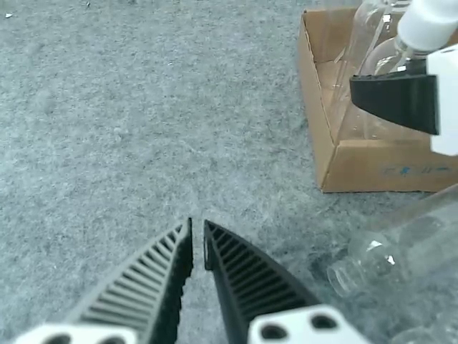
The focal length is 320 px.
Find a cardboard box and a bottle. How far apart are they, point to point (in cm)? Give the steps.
Cardboard box: pixel (351, 165), depth ≈ 20.6 cm
Bottle: pixel (406, 244), depth ≈ 18.8 cm
Gap in the image plane ≈ 5.2 cm
Depth gap = 20.6 − 18.8 = 1.8 cm
Total distance = √(gap in the image plane² + depth gap²) = √(5.2² + 1.8²) = 5.5 cm
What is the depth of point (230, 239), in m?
0.117
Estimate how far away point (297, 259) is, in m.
0.213
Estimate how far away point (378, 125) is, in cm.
21.0
